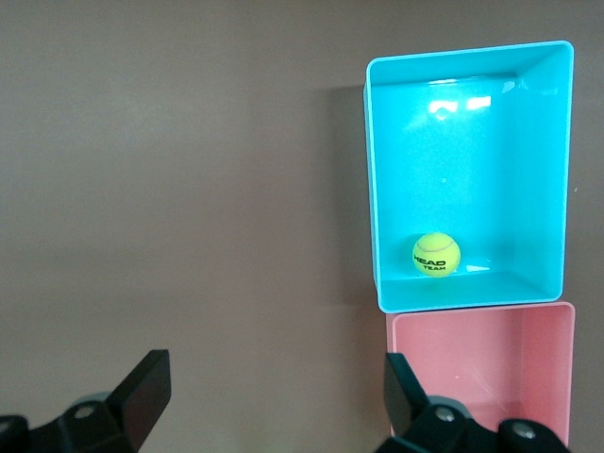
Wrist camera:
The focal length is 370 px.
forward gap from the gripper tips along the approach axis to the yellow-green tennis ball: 34.9 centimetres.
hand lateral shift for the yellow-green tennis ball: Right: 20.2 centimetres.
